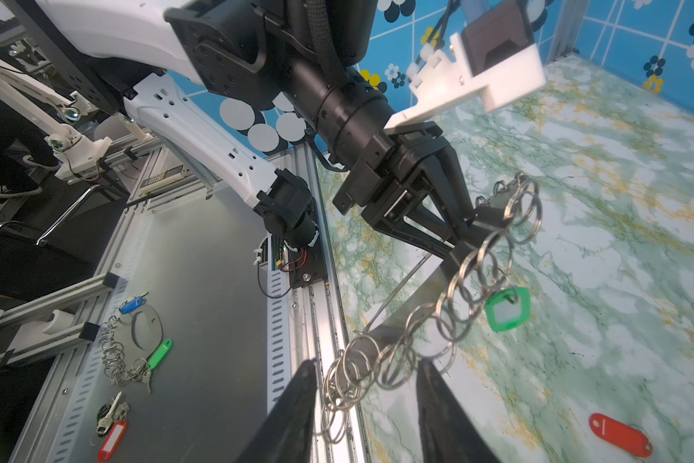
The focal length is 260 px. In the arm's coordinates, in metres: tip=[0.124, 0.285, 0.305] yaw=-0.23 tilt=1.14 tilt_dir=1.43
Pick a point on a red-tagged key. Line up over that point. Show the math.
Red-tagged key: at (607, 428)
Where the gripper would land: (412, 419)
Gap right in the picture ≈ 0.205 m
Gap up in the picture ≈ -0.014 m
Picture right, in the arm's axes = (cos(yaw), sin(yaw)) = (cos(-0.23), sin(-0.23)) = (0.974, -0.228)
Picture up, in the arm's axes = (-sin(yaw), cos(yaw)) = (0.228, 0.974)
Move = gap right · picture right + gap up · picture up = 0.205 · (0.974, -0.228) + (-0.014) · (0.228, 0.974) = (0.196, -0.060) m
Target = tip + move = (0.124, 0.285) + (0.196, -0.060) = (0.320, 0.225) m
Distance to move = √(0.196² + (-0.060)²) = 0.205 m
Lined up before the move (within 0.02 m)? 0.205 ≥ 0.02, so no
